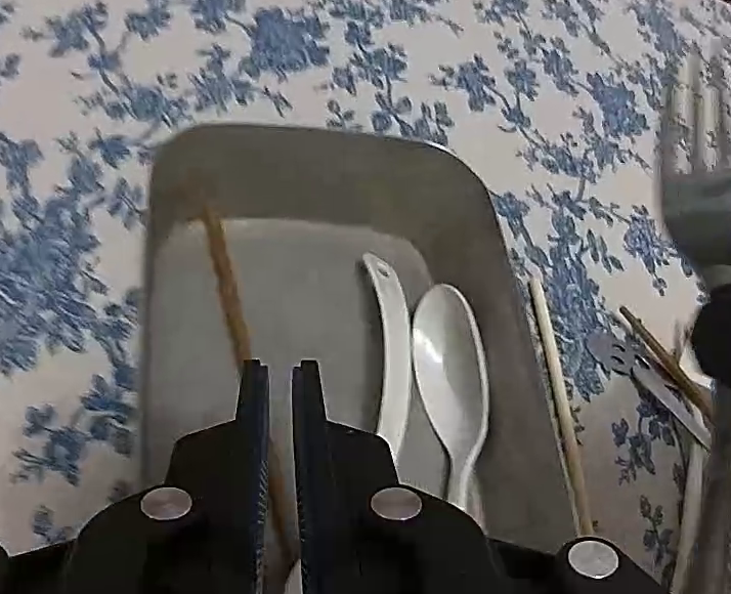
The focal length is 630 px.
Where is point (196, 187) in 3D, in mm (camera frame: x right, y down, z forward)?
(-63, -41, 228)

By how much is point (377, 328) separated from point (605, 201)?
17.3 centimetres

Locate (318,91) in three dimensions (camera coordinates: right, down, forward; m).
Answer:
(-0.023, -0.107, 0.316)

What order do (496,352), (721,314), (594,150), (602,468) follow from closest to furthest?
(721,314), (496,352), (602,468), (594,150)

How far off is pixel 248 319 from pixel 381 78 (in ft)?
0.571

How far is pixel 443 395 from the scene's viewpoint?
9.04 inches

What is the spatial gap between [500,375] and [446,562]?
151mm

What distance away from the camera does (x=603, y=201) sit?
1.107ft

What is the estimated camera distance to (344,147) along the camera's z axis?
0.230 meters

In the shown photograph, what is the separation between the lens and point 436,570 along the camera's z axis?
7.2 cm

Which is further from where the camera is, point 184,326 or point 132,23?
point 132,23

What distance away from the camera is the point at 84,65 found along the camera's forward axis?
0.279 metres

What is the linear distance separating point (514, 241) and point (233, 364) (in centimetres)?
15.0

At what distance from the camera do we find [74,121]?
0.851 feet

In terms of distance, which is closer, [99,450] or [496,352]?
[99,450]

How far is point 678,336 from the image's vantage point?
300 mm

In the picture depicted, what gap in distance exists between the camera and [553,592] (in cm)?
7.2

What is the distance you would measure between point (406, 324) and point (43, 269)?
141mm

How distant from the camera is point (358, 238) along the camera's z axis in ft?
0.876

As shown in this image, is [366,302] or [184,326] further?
[366,302]

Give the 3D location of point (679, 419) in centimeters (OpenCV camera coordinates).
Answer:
(14.9, 6.1, 26.9)

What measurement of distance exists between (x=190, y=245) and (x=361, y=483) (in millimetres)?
172

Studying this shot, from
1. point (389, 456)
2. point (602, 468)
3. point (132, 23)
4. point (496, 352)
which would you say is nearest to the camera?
point (389, 456)
